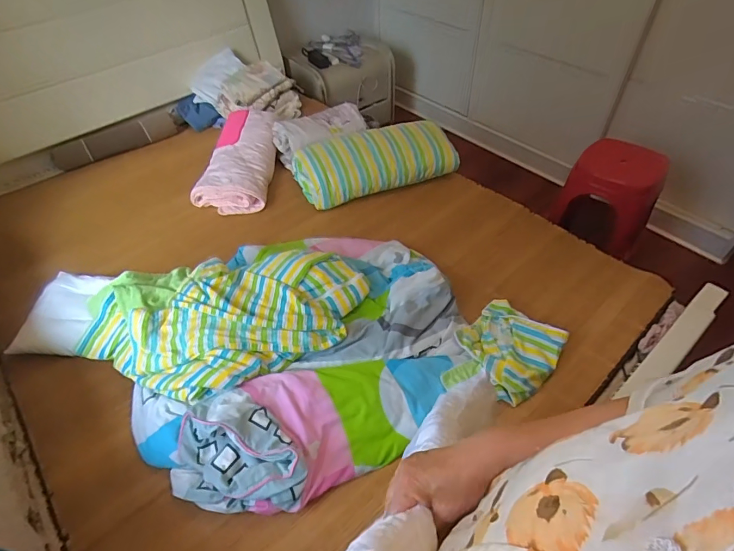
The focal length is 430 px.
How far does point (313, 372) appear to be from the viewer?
3.195ft

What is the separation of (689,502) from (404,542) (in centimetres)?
24.4

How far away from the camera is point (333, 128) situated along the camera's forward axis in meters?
1.689

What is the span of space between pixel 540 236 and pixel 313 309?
0.767 m

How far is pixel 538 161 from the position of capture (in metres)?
2.306

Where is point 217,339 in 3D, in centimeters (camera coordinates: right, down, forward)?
(-33.5, 14.2, 95.2)

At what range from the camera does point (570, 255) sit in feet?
4.253

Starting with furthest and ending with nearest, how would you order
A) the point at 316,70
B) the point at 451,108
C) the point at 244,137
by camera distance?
the point at 451,108, the point at 316,70, the point at 244,137

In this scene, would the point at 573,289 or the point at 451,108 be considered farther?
the point at 451,108

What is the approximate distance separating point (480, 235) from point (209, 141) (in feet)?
4.004

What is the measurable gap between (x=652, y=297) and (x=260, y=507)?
1101 millimetres

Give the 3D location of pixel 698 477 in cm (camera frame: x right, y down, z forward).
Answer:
(17.6, 10.7, 23.3)

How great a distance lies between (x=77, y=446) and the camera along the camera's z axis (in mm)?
951

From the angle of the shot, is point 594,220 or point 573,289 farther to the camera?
point 594,220

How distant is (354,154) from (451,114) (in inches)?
54.05

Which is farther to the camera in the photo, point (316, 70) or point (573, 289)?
point (316, 70)

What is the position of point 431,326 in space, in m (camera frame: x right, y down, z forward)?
(0.163, 0.128, 1.093)

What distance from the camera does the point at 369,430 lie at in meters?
0.925

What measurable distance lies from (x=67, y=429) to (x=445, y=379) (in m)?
0.883

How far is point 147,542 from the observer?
2.641ft

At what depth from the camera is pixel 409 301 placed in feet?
3.738

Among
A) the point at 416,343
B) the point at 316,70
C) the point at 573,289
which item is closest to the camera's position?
the point at 416,343

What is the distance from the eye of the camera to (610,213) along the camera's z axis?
170.7cm
